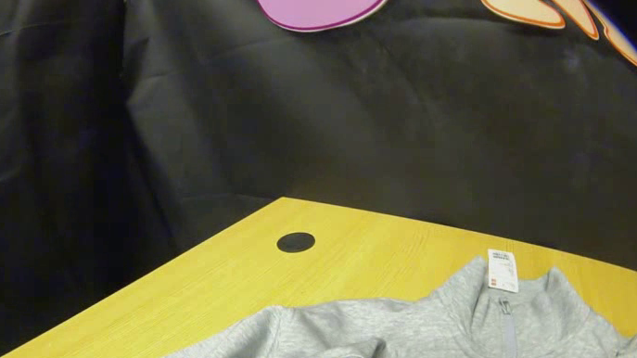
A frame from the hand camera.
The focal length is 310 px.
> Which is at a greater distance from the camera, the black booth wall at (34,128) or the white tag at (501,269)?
The black booth wall is more distant.
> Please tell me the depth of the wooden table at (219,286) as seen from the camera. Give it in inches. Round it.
Roughly 13 in from the viewpoint.
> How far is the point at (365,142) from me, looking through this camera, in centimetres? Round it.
Roughly 49 cm.
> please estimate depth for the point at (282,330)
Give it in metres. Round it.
The depth is 0.21 m.
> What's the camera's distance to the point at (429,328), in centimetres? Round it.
21 cm.
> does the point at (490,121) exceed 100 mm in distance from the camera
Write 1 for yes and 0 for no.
1
